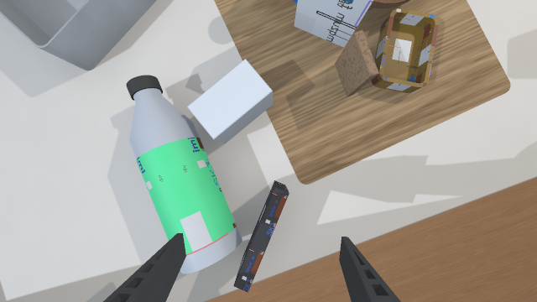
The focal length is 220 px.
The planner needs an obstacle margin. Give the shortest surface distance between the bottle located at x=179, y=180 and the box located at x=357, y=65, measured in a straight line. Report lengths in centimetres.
16
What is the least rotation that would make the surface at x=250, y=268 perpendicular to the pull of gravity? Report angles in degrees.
0
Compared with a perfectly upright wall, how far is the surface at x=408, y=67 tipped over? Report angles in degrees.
90
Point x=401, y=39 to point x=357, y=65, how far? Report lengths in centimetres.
9
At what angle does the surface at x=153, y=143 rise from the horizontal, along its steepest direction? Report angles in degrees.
3
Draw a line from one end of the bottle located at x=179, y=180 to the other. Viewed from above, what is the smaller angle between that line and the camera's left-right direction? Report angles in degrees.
67
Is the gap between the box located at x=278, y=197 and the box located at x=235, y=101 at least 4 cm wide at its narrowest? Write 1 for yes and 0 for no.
1
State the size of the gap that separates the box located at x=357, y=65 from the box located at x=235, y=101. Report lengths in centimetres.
8
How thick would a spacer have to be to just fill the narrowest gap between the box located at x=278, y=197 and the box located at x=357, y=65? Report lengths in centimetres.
12
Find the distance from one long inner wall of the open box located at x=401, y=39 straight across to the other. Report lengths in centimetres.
4
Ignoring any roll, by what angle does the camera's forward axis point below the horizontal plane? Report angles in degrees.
87
